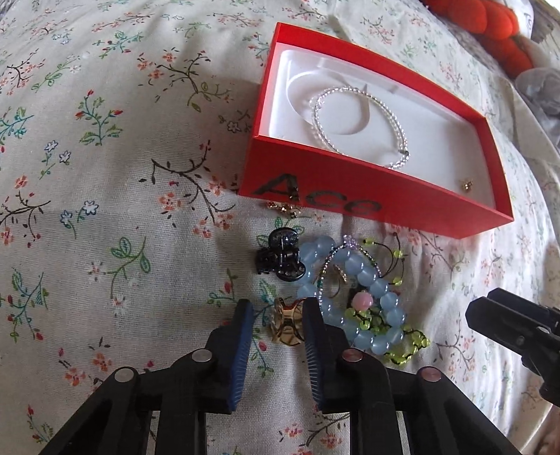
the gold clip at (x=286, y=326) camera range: 12.2 centimeters
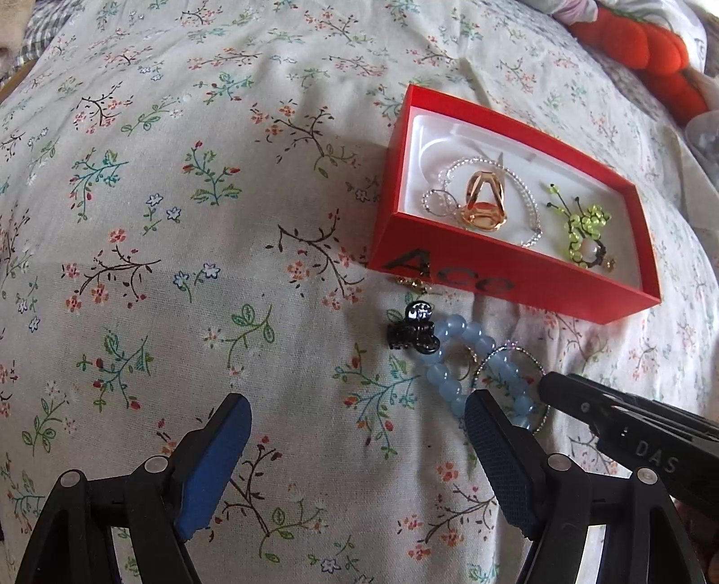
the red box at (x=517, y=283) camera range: 16.2 centimeters
